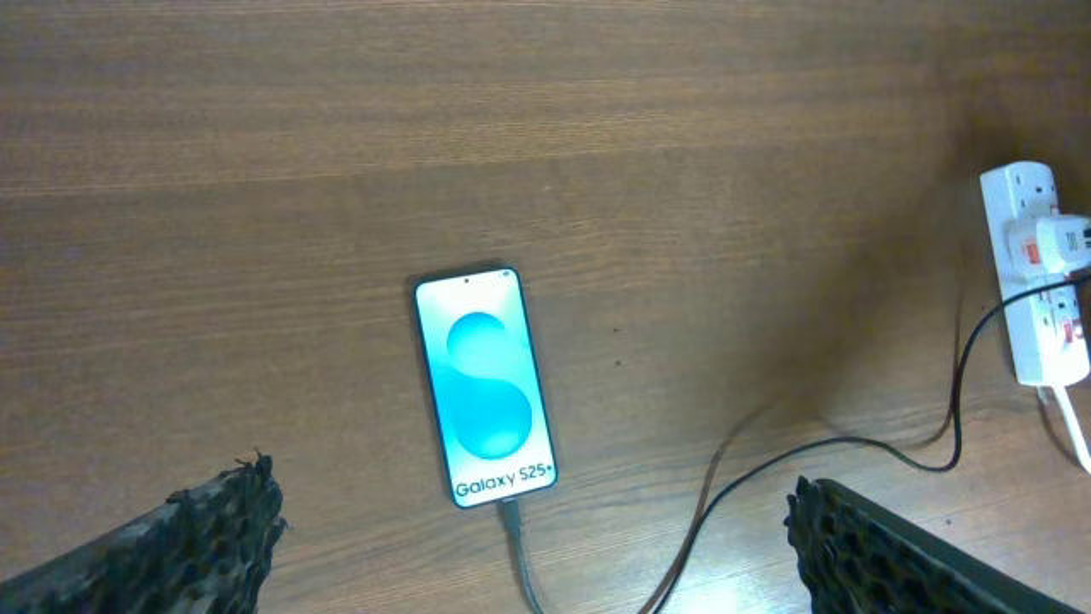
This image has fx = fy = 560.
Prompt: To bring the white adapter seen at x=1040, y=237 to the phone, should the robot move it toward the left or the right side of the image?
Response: left

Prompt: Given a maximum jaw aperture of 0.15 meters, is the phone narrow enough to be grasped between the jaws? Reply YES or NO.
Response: YES

